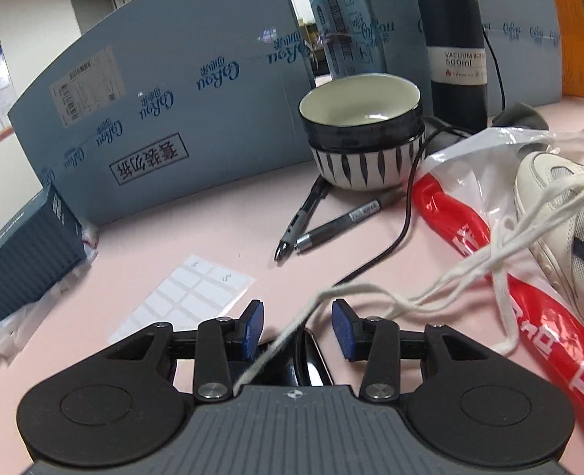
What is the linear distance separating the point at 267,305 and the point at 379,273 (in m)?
0.08

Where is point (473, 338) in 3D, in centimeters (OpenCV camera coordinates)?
(9.9, 5.5, 12.6)

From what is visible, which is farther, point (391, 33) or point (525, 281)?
point (391, 33)

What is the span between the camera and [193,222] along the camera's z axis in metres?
0.31

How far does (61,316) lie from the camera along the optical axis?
0.25 metres

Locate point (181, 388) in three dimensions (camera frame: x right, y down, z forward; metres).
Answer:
(-0.067, 0.091, 0.146)

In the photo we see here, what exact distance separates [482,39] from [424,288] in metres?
0.26

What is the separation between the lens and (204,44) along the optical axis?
256 millimetres

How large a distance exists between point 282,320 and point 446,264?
0.11 m

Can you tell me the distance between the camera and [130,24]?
0.23 metres

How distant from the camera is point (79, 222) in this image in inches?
14.92

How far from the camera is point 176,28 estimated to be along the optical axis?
0.787 feet

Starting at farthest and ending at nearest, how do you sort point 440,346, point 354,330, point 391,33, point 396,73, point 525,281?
point 396,73 → point 391,33 → point 525,281 → point 354,330 → point 440,346

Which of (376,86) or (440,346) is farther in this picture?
(376,86)

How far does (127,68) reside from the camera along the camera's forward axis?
26.4 cm

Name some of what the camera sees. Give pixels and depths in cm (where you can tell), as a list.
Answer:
- pink table (218, 234): 27.6 cm
- dark box (23, 257)
- label sheet (184, 295): 22.0 cm
- striped bowl (363, 131): 20.3 cm
- black cable (405, 226)

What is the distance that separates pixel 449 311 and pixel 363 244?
0.08 meters

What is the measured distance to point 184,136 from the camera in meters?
0.33
